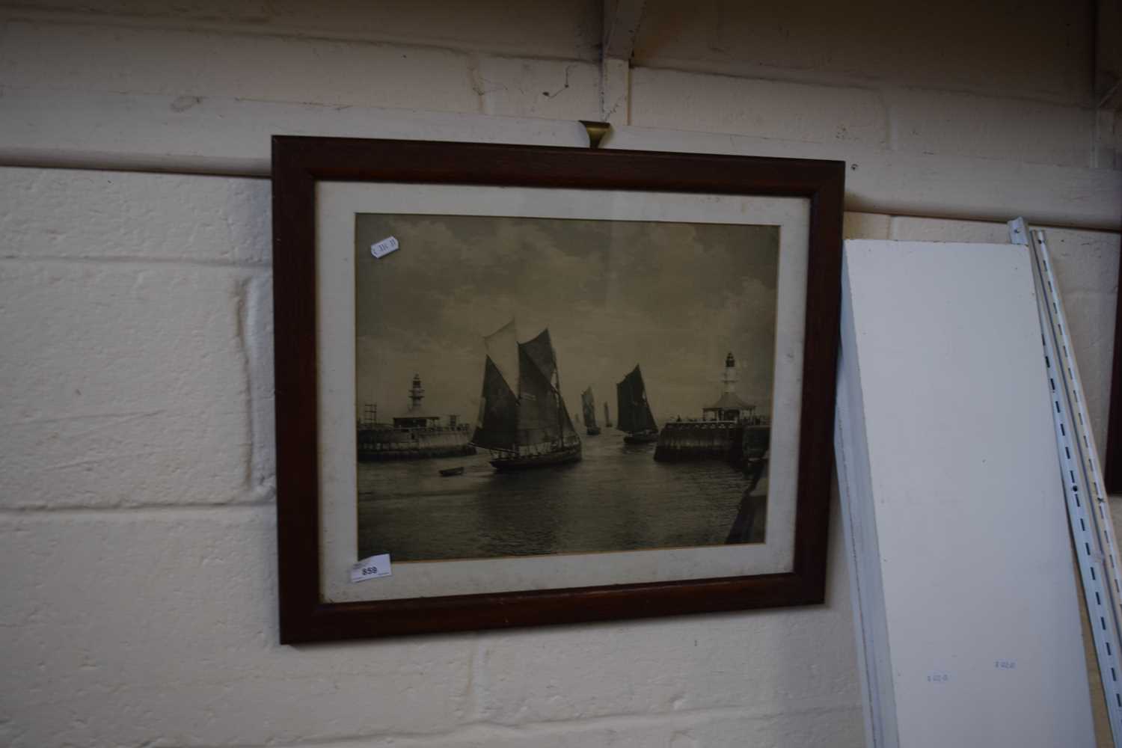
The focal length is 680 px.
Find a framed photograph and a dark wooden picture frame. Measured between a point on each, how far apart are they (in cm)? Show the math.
Framed photograph: pixel (547, 384), depth ≈ 78.8 cm
Dark wooden picture frame: pixel (529, 172), depth ≈ 75.9 cm
Difference across the image ≈ 23.7 cm
Depth difference = 78.8 - 75.9 = 2.9 cm
Straight-line distance = √(difference across the image² + depth difference²) = √(23.7² + 2.9²) = 23.9 cm
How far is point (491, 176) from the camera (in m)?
0.753
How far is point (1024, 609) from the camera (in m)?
0.770
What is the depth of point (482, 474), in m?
0.784
